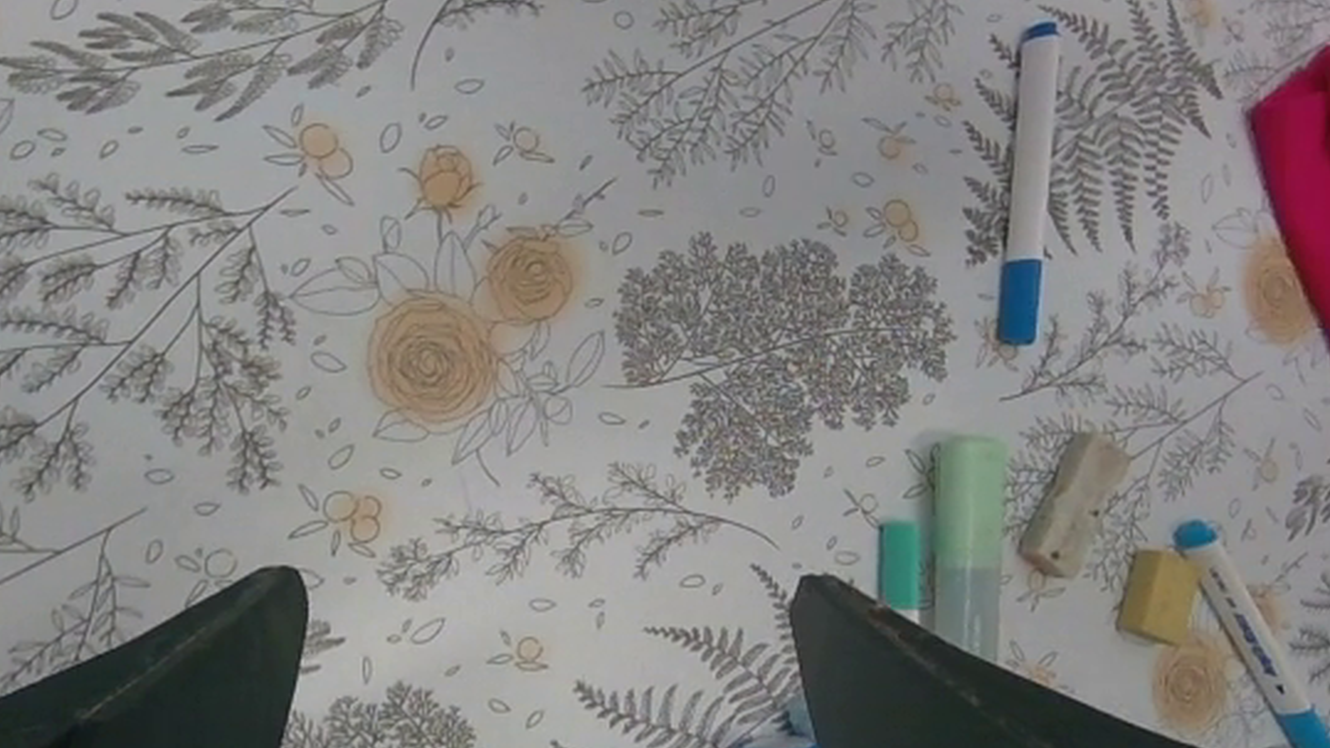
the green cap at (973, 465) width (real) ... 2.3 cm
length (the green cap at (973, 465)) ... 4.4 cm
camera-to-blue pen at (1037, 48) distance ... 36.0 cm
